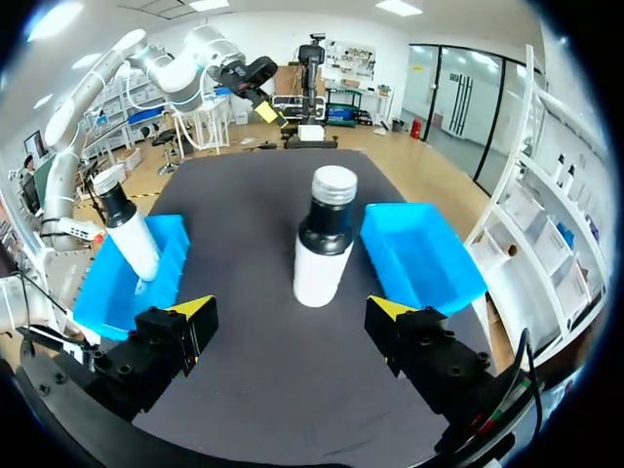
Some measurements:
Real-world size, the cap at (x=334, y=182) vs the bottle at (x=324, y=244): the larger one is the bottle.
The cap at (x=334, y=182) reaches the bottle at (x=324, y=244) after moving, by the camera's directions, 6 mm left, 55 mm down and 32 mm forward.
